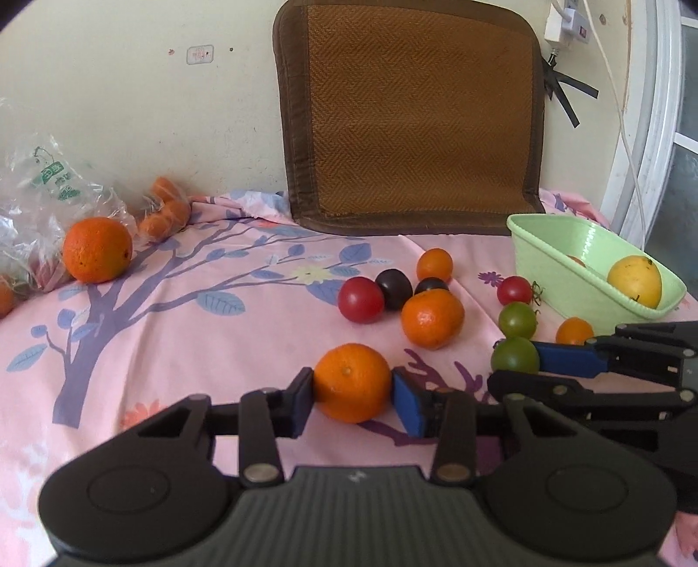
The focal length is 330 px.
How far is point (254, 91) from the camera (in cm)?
31.9
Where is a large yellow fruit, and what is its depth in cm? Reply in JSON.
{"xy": [636, 276], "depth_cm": 21.2}
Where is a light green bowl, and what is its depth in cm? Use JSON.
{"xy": [575, 290], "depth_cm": 21.0}
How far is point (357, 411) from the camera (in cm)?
13.4
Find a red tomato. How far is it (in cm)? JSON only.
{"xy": [360, 300], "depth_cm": 20.3}
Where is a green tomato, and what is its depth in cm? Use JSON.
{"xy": [517, 319], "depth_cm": 19.6}
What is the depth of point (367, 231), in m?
0.353
